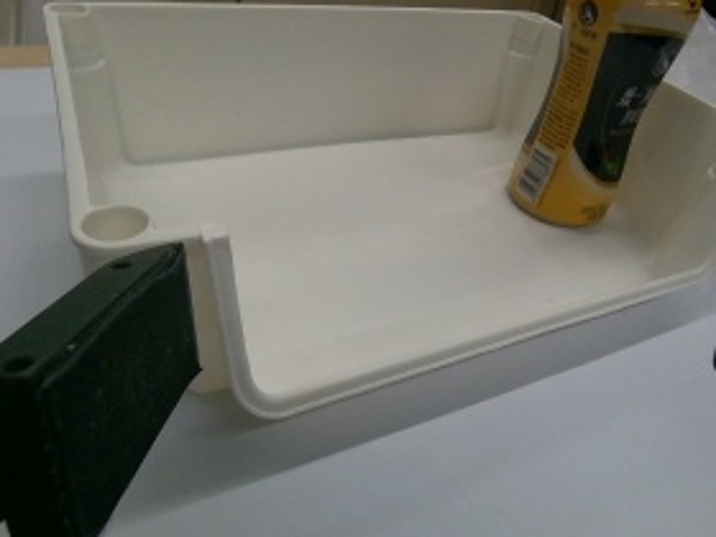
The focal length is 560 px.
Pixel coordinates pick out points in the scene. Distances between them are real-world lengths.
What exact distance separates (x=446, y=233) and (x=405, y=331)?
0.255 feet

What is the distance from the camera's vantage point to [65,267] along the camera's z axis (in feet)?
0.843

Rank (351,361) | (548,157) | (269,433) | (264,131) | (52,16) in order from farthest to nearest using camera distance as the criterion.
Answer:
(264,131)
(548,157)
(52,16)
(351,361)
(269,433)

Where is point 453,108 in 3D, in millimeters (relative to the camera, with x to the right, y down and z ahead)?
(67, -111, 380)

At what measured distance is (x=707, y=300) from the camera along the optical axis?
0.273 m

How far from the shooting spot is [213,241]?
0.138 m

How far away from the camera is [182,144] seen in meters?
0.317

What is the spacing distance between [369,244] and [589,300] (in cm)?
11.0

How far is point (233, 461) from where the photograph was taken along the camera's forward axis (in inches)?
7.44

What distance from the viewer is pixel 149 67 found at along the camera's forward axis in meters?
0.290

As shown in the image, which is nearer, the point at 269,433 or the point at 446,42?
the point at 269,433

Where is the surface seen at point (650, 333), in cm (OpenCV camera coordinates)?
(13.7, 3.1, 25.1)

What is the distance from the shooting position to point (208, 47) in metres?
0.296

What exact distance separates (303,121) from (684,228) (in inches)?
8.71

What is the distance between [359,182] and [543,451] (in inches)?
7.22

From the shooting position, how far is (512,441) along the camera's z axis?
0.664ft

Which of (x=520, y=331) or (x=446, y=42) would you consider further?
(x=446, y=42)

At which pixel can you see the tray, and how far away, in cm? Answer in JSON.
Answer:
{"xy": [149, 80], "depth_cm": 29.3}
